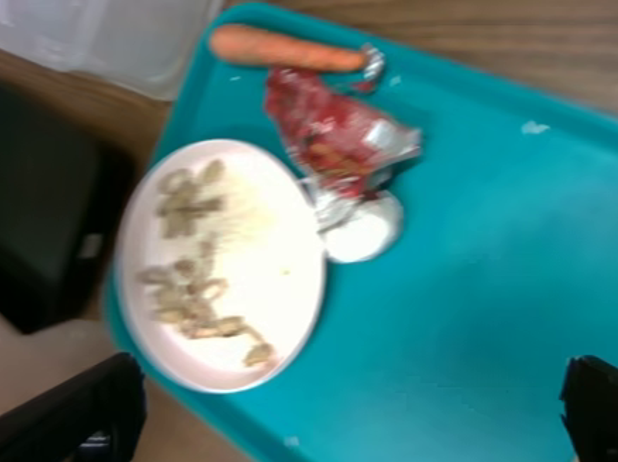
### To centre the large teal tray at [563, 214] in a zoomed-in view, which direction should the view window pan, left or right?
Right.

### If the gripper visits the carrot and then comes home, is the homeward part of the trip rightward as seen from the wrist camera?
Yes.

